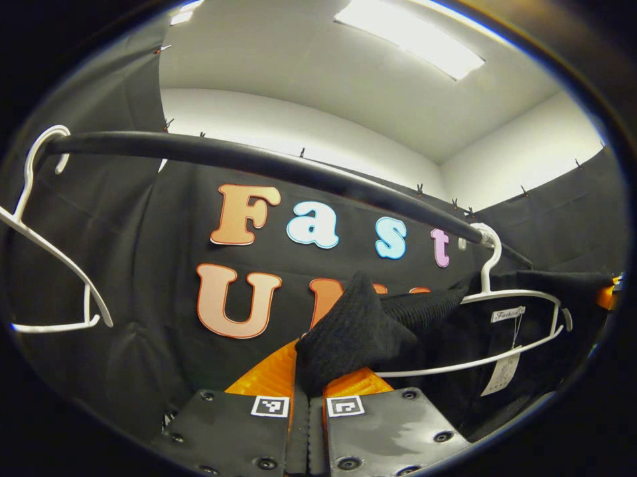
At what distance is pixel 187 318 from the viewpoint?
595 mm

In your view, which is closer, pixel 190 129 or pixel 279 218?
pixel 279 218

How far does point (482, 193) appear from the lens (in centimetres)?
162.1

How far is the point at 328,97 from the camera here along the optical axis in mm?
1599

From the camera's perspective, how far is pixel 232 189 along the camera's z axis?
860 mm

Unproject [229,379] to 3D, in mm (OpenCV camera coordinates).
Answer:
(-311, 576, 553)

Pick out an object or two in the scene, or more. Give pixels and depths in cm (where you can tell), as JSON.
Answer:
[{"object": "black ribbed knit garment", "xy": [359, 328], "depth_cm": 10.7}, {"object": "black rail", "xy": [283, 165], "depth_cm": 11.7}, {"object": "empty white hanger", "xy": [51, 265]}]

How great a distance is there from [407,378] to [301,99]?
7.338 ft

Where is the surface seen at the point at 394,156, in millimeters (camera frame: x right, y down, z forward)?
(731, -892, 1795)

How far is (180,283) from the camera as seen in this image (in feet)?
2.066

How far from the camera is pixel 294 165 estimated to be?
11.8 cm

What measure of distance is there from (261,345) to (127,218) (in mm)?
755

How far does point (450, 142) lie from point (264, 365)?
279.5 centimetres

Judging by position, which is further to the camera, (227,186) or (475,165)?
(475,165)

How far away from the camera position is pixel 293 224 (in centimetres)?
86.9

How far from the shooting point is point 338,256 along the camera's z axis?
33.93 inches

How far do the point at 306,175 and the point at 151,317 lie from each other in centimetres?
81.2

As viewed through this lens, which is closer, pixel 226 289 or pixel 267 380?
pixel 267 380
